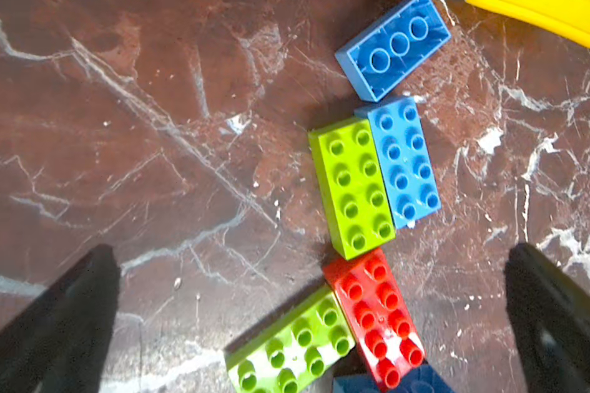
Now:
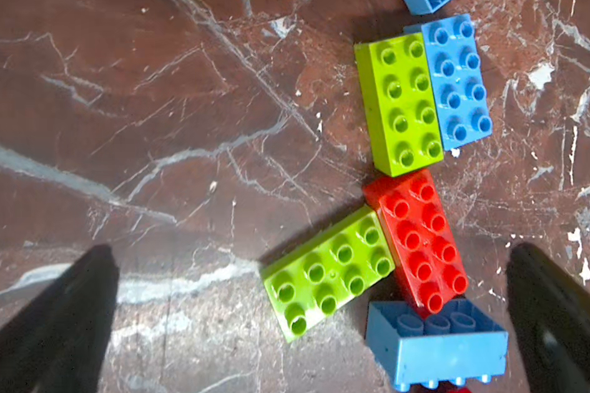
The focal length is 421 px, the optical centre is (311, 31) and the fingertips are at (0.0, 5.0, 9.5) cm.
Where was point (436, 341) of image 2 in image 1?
out of view
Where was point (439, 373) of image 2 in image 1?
out of view
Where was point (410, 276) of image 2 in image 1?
[368, 353]
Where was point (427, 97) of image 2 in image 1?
[377, 180]
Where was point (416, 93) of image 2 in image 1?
[365, 178]
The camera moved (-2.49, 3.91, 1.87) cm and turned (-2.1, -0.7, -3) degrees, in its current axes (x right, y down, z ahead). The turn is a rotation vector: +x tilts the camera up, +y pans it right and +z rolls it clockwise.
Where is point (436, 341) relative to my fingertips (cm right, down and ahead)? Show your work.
Match in image 1: out of view, so can't triangulate
Depth by eye ~ 20.0 cm
Right of the camera ~ 5.9 cm
Down from the camera ~ 13.9 cm
Offset = (right, down, depth) - fingertips = (5.9, 13.9, 20.0) - (0.0, 5.0, 9.5) = (5.9, 8.9, 10.5) cm
If I closed now, would that point be between the fingertips? no
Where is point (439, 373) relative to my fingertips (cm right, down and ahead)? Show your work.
Match in image 1: out of view, so can't triangulate
Depth by eye ~ 20.0 cm
Right of the camera ~ 6.1 cm
Down from the camera ~ 15.3 cm
Offset = (right, down, depth) - fingertips = (6.1, 15.3, 20.0) - (0.0, 5.0, 9.5) = (6.1, 10.3, 10.5) cm
If I closed now, would that point be between the fingertips? no
